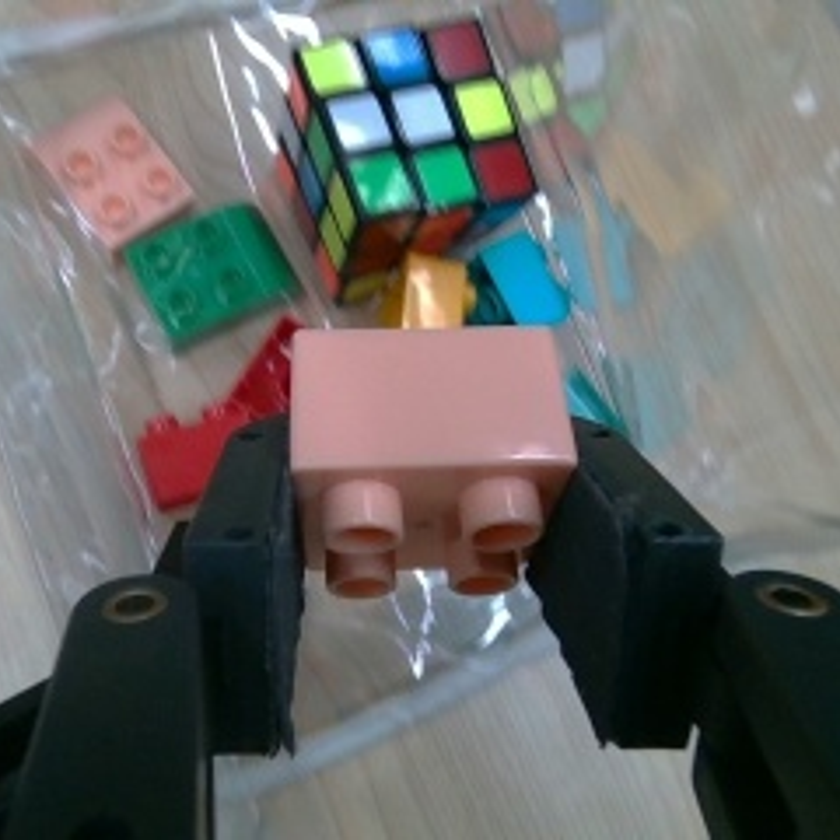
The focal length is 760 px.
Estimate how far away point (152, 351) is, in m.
0.238
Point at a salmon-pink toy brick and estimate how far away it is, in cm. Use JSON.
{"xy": [432, 432], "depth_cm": 8.6}
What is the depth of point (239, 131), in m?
0.258
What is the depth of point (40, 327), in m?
0.233
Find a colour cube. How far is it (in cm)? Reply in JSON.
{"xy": [404, 169], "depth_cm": 20.3}
